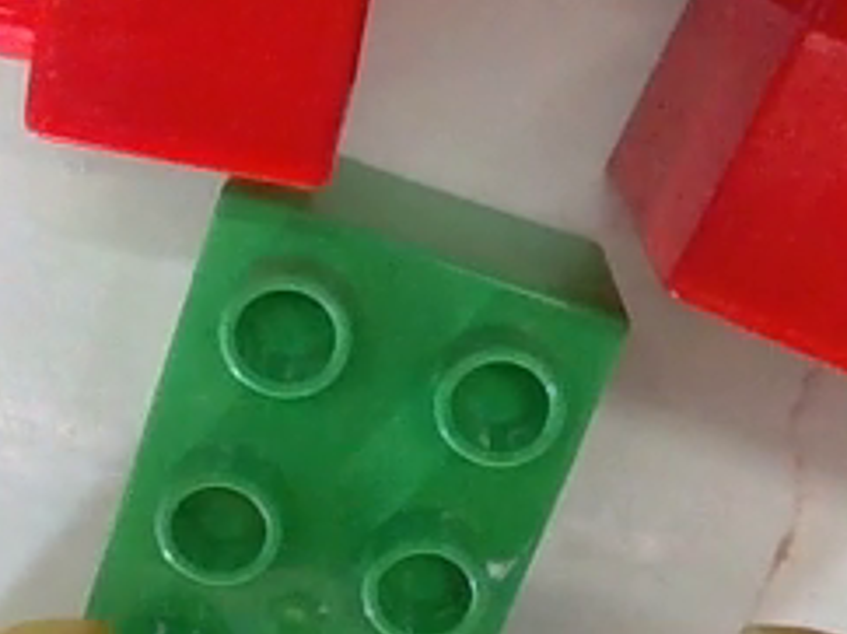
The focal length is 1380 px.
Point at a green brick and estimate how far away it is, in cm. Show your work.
Position in the image: (348, 551)
Edge pixels: (120, 499), (502, 626)
Apparent size = √((502 - 120)² + (626 - 499)²) = 403 px
Physical size ≈ 3.1 cm
Depth = focal length × physical size / apparent size = 1380 × 3.1 / 403 = 10.6 cm
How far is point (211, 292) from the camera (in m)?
0.099
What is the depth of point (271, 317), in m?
0.100
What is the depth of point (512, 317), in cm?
9.9
